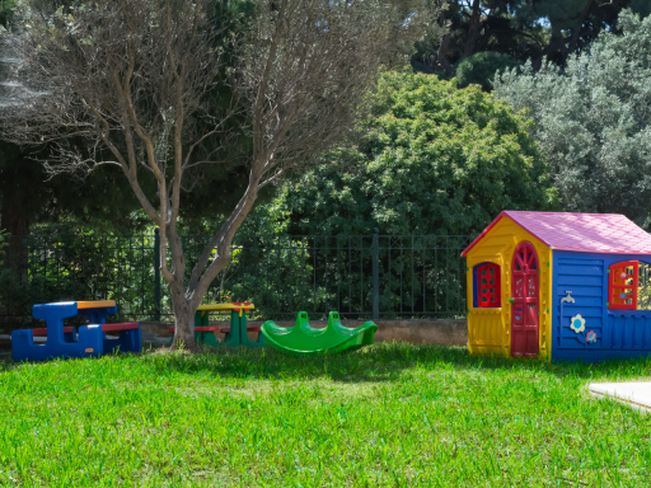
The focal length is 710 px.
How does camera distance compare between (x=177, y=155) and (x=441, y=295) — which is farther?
(x=441, y=295)

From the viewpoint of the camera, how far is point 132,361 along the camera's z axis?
8476 millimetres

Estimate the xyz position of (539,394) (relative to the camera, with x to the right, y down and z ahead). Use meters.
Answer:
(1.78, 1.25, 5.88)

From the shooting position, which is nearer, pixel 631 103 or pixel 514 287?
pixel 514 287

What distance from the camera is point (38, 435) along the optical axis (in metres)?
4.67

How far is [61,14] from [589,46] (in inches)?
900

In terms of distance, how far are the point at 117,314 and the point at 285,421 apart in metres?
7.37

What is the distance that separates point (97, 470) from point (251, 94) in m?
6.79

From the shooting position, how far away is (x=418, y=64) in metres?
25.4

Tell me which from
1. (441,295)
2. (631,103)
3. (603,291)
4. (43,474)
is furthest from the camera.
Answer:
(631,103)

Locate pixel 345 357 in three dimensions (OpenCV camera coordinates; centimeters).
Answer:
(25, 142, 884)

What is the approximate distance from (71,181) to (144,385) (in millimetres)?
5333

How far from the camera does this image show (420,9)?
33.0 ft

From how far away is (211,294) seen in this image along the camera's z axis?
559 inches

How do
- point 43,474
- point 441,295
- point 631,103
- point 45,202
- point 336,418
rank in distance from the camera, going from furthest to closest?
1. point 631,103
2. point 441,295
3. point 45,202
4. point 336,418
5. point 43,474

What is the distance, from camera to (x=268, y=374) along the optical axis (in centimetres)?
746

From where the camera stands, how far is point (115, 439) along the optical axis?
454 centimetres

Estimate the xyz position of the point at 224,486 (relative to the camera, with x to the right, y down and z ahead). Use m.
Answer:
(-0.53, 1.27, 3.72)

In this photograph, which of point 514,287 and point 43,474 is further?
point 514,287

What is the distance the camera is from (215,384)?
692 cm

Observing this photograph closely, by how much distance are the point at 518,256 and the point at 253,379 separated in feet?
12.8

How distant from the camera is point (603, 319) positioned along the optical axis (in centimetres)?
864

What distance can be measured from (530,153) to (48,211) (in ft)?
37.0
